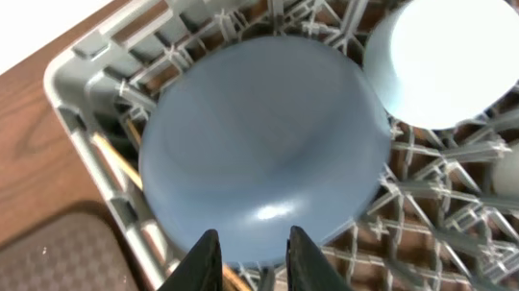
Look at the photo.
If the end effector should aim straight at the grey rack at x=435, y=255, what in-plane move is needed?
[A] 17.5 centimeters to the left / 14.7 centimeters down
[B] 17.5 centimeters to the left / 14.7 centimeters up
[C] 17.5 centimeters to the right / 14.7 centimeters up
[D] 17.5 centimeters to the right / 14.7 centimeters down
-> D
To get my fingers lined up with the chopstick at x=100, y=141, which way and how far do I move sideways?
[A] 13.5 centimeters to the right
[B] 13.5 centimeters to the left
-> B
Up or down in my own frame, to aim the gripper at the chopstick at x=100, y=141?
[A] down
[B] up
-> A
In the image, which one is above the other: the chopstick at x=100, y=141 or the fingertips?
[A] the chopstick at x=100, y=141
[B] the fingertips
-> A
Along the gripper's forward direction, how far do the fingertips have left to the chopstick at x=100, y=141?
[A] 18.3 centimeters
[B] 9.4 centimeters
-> A
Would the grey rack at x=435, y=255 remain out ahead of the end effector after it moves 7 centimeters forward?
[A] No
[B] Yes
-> B
